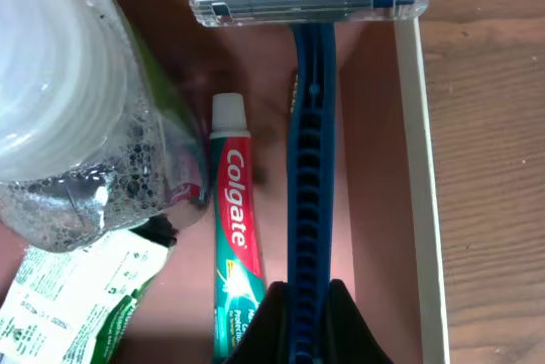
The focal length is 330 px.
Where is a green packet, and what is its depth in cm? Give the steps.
Position in the image: (59, 323)
Endpoints: (16, 274), (122, 334)
Span in the image = √((122 − 16)² + (334 − 274)²) = 122 px
Actual span ≈ 5.3 cm
Depth = focal length × actual span / span in the image = 330 × 5.3 / 122 = 14.3 cm
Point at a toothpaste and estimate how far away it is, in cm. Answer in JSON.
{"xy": [238, 262], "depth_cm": 16.4}
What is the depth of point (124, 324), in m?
0.16
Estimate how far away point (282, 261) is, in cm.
18.2
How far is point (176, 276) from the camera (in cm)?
17.6
